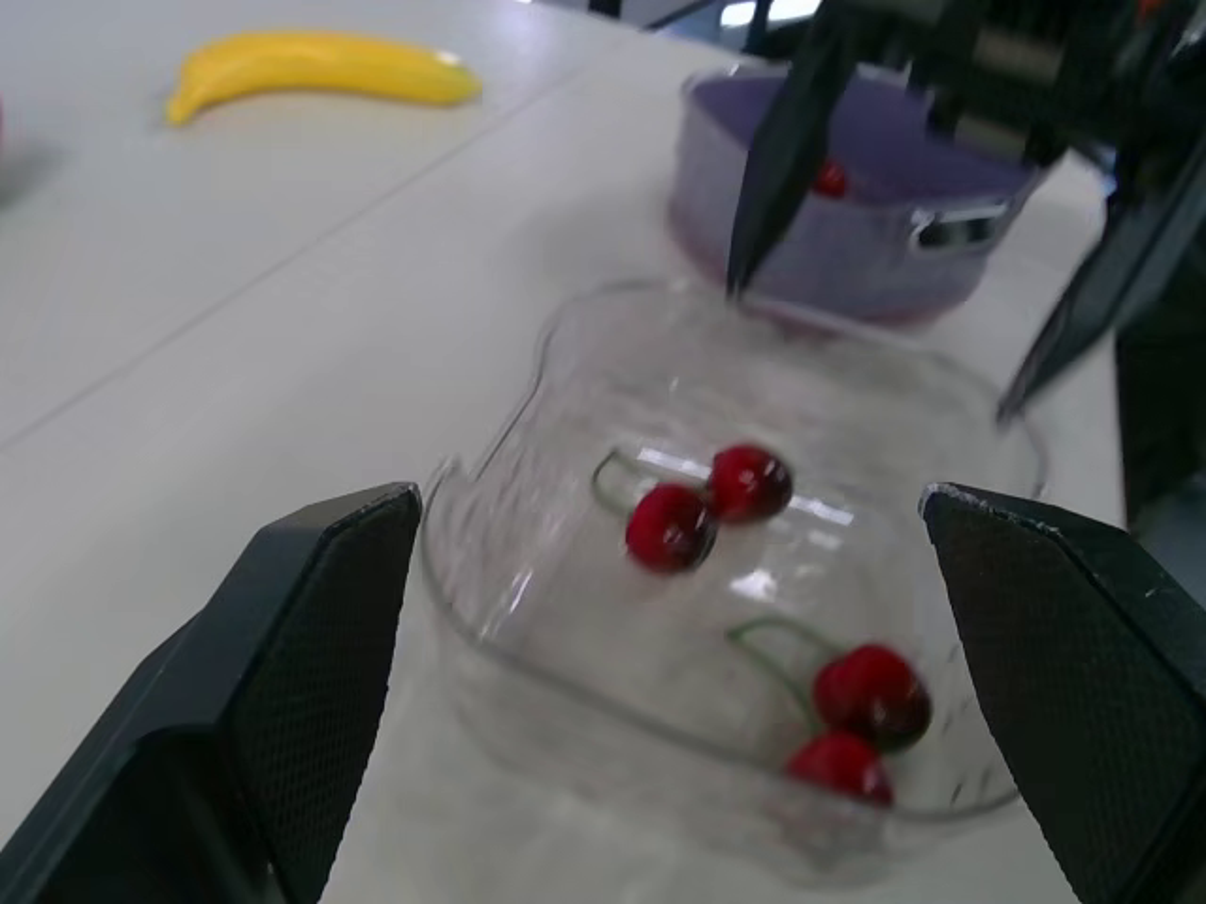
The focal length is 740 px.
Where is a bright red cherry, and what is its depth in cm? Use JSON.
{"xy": [869, 695], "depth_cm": 20.6}
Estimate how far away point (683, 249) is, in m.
0.39
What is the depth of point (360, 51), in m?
0.47
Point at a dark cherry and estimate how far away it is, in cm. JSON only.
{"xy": [839, 761], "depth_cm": 18.8}
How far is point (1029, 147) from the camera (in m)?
0.18
